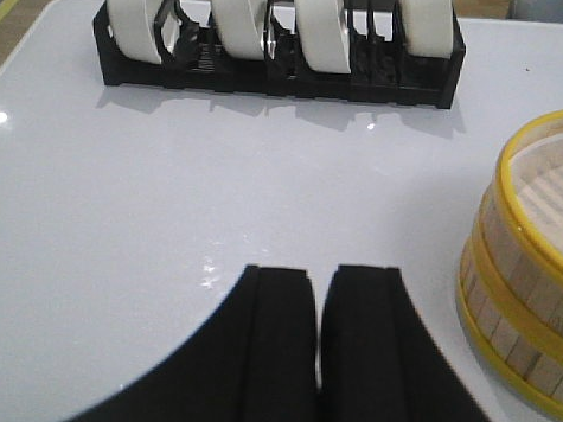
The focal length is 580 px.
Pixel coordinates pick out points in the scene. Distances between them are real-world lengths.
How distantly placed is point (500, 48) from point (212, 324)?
77.2 cm

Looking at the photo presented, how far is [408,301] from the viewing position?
0.10 m

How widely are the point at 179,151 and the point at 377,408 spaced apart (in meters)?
0.54

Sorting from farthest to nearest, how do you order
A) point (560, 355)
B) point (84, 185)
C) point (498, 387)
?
point (84, 185) → point (498, 387) → point (560, 355)

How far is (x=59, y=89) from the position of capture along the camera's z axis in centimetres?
66.0

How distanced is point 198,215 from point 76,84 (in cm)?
25.0

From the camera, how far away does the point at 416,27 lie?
2.008ft

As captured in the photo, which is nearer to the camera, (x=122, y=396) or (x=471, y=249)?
(x=122, y=396)

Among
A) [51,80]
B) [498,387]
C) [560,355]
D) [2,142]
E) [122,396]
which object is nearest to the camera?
[122,396]

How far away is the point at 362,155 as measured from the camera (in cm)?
60.0

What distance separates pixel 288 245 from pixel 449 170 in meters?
0.20

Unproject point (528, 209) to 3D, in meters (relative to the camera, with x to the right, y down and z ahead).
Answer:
(0.180, -0.001, 0.417)

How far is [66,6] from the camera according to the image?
2.586 feet

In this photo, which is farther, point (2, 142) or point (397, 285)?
point (2, 142)

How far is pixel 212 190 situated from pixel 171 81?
0.573ft

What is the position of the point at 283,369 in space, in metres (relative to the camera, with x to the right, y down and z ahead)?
(0.000, 0.023, 0.086)

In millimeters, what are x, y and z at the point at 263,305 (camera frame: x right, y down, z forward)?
(-3, 16, 102)

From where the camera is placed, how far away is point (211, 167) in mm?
580

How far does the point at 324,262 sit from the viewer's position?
0.50 metres

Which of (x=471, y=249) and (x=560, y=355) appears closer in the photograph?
(x=560, y=355)

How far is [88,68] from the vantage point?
0.69 metres

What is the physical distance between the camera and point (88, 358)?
434 millimetres
